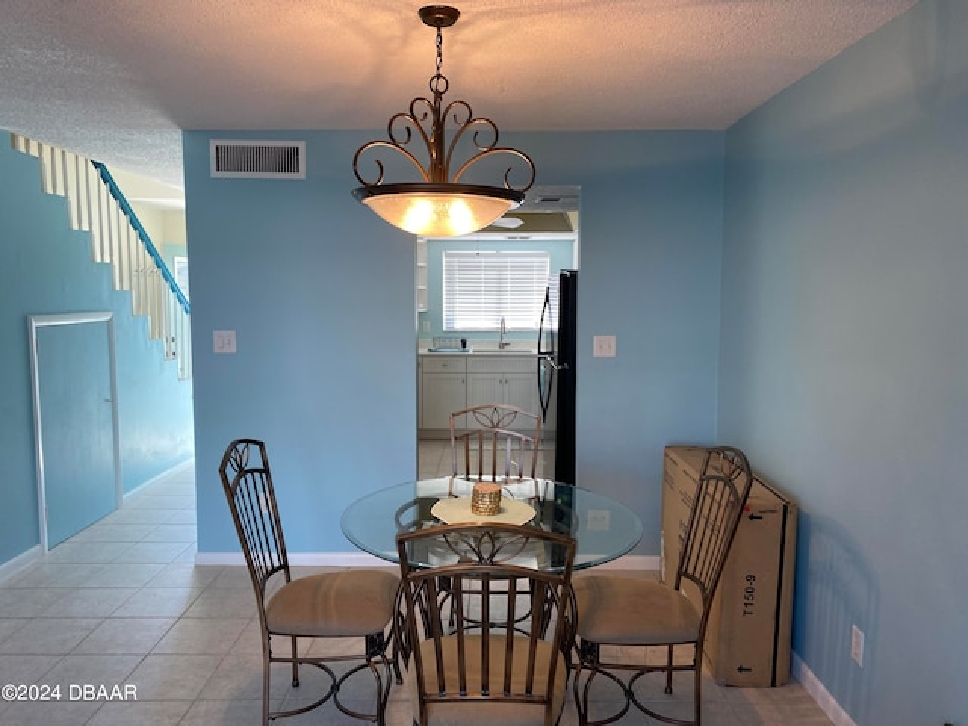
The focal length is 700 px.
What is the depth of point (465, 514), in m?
2.46
